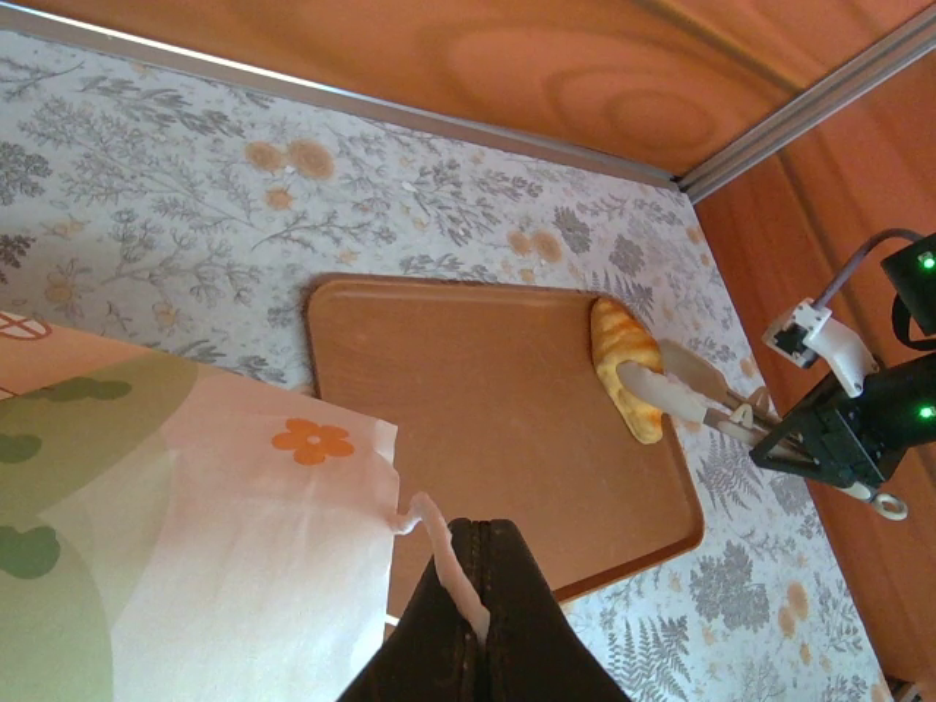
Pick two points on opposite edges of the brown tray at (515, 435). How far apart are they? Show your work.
Actual size: about 29.6 cm
Opposite edges: (419, 280), (600, 586)
Size in the image = sqrt((600 - 419)^2 + (586 - 280)^2) = 356 px
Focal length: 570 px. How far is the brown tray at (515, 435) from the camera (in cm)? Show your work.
Depth = focal length * actual size / size in the image = 570 * 29.6 / 356 = 47.4 cm
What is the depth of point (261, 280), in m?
0.409
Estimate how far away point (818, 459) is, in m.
0.421
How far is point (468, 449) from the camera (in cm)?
45.2
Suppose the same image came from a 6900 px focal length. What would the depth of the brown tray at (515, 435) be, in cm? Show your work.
Depth = focal length * actual size / size in the image = 6900 * 29.6 / 356 = 573.7 cm
